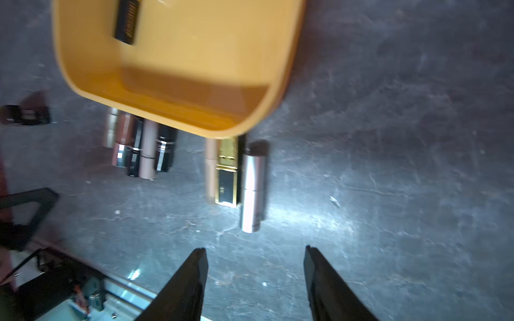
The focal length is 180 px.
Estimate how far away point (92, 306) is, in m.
0.346
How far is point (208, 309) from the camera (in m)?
0.250
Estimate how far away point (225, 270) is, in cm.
23.1
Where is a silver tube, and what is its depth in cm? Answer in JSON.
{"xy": [254, 163], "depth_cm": 17.5}
